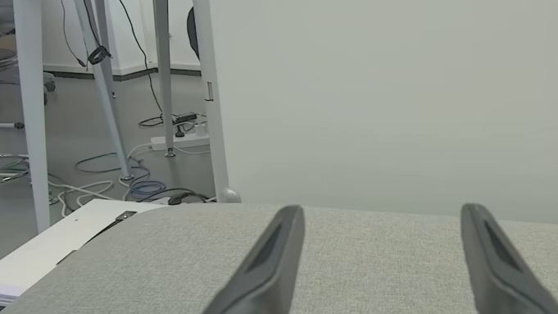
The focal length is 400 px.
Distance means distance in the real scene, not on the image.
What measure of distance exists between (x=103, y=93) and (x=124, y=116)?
95.4cm

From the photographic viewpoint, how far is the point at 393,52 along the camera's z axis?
25.28 inches

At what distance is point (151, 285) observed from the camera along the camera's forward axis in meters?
0.393

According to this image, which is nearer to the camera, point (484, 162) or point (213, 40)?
point (484, 162)

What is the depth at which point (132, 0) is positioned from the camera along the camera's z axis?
126.81 inches

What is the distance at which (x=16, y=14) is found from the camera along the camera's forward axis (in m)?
1.022

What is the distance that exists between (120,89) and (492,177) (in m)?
2.862

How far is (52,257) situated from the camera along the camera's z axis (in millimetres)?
821

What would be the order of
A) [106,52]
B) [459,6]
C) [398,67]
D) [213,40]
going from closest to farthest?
[459,6] < [398,67] < [213,40] < [106,52]

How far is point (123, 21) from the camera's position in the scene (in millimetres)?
3252

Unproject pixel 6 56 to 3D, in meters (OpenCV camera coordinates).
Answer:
(-0.726, -0.267, 1.258)

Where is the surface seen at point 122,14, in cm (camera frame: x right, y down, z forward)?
(-108.9, -101.6, 322.7)

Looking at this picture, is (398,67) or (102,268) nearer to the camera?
(102,268)

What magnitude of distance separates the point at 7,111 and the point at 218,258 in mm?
2466

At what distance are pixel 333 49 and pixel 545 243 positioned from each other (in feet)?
1.459

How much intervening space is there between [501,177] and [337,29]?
0.381m

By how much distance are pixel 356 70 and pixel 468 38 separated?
0.613ft

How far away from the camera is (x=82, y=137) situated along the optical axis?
2.081 meters

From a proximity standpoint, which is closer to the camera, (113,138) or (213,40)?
(213,40)

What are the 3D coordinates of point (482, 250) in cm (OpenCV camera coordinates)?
(4.5, 2.1, 8.1)

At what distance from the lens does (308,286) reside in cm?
35.9

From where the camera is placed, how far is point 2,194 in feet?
5.099

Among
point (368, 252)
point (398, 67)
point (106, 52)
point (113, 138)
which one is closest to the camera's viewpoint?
point (368, 252)
